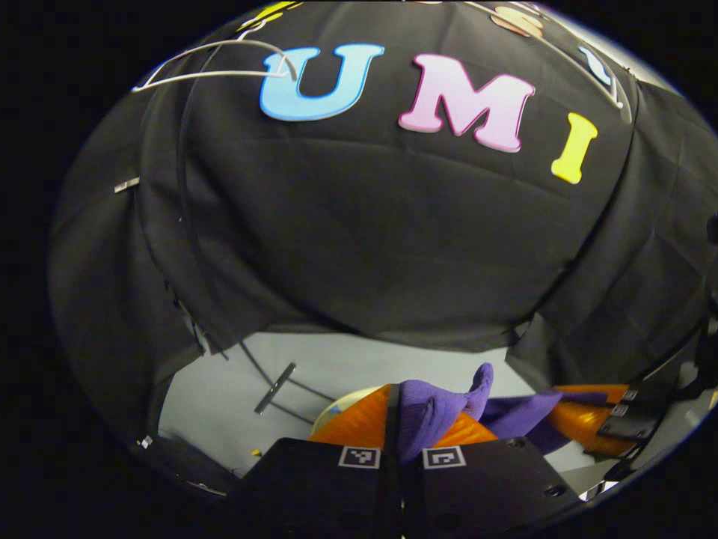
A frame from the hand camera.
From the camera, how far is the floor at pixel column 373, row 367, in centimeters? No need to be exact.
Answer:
The floor at pixel column 373, row 367 sits about 88 centimeters away.
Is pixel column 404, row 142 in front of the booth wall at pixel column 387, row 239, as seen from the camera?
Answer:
yes
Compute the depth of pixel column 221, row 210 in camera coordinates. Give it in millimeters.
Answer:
I'd estimate 668 millimeters.
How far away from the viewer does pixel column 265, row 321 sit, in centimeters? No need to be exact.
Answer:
I'd say 99 centimeters.
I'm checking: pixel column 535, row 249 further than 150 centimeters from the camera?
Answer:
no
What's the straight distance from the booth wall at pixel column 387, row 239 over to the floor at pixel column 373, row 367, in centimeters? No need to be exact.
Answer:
Roughly 57 centimeters.
